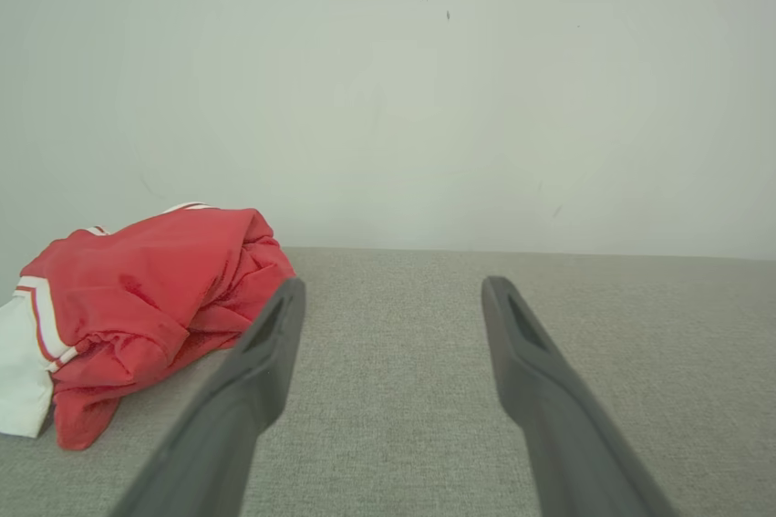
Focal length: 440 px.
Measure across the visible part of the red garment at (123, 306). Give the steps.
Physical size ≈ 19.0 cm
Endpoints: (48, 359), (257, 212)
Apparent size = sqrt((257 - 48)^2 + (359 - 212)^2) = 256 px
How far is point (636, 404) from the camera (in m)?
0.276
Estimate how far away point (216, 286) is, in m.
0.288
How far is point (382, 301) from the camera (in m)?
0.370
